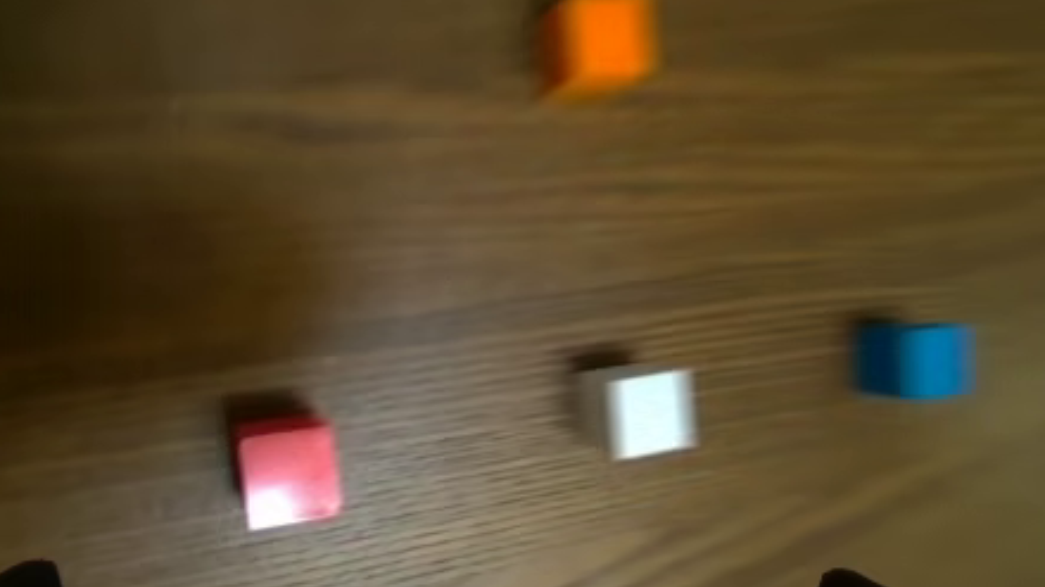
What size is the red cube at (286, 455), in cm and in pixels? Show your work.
True size ≈ 2.9 cm
Endpoints: (282, 420), (296, 521)
Size in the image = √((296 − 282)² + (521 − 420)²) = 102 px
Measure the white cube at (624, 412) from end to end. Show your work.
True size ≈ 3.6 cm
Endpoints: (585, 417), (693, 405)
Size in the image = √((693 − 585)² + (417 − 405)²) = 109 px
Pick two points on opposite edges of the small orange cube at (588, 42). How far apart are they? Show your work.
True size ≈ 3.4 cm
Endpoints: (544, 45), (653, 38)
Size in the image = √((653 − 544)² + (45 − 38)²) = 109 px
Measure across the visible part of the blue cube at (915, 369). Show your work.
True size ≈ 2.6 cm
Endpoints: (915, 326), (915, 398)
Size in the image = 398 − 326 = 72 px
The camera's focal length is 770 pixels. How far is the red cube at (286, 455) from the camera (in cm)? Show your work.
Depth = focal length × true size ÷ size in the image = 770 × 2.9 ÷ 102 = 21.9 cm
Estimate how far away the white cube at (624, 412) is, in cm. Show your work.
Depth = focal length × true size ÷ size in the image = 770 × 3.6 ÷ 109 = 25.4 cm
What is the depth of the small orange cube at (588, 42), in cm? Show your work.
Depth = focal length × true size ÷ size in the image = 770 × 3.4 ÷ 109 = 24.0 cm
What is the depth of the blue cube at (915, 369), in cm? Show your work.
Depth = focal length × true size ÷ size in the image = 770 × 2.6 ÷ 72 = 27.8 cm
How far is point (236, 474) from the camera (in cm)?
23.5
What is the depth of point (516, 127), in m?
0.259
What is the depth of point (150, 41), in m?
0.226
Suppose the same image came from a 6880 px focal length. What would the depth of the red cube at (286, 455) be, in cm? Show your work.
Depth = focal length × true size ÷ size in the image = 6880 × 2.9 ÷ 102 = 195.6 cm
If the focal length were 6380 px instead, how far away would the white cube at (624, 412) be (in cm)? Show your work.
Depth = focal length × true size ÷ size in the image = 6380 × 3.6 ÷ 109 = 210.7 cm
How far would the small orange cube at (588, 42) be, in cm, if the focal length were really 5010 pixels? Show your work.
Depth = focal length × true size ÷ size in the image = 5010 × 3.4 ÷ 109 = 156.3 cm
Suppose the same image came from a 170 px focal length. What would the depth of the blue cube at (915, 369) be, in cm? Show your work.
Depth = focal length × true size ÷ size in the image = 170 × 2.6 ÷ 72 = 6.1 cm
